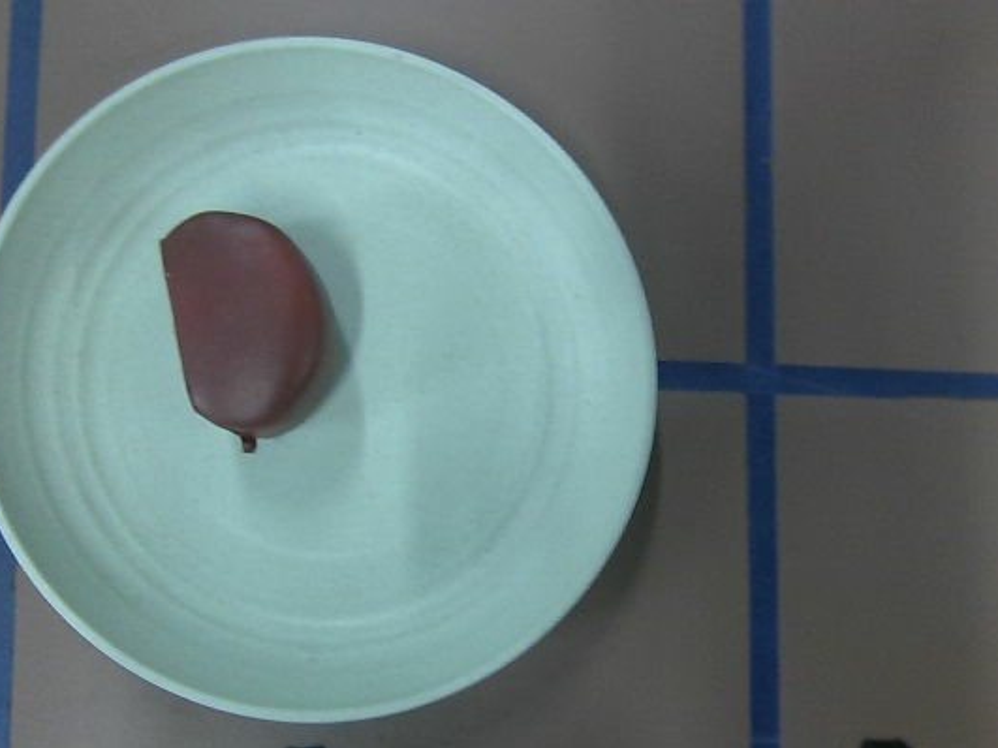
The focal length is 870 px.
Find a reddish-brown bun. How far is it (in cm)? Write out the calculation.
Pixel: (249, 344)
Opposite edges: (231, 213), (272, 429)
Size in the image = sqrt((272 - 231)**2 + (429 - 213)**2) = 220 px
True size ~ 6.1 cm
Depth = focal length * true size / size in the image = 870 * 6.1 / 220 = 24.1 cm
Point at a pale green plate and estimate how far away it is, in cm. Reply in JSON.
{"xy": [440, 470], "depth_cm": 27.6}
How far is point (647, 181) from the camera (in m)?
0.289
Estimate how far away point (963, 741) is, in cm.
28.7
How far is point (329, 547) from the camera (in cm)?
27.2
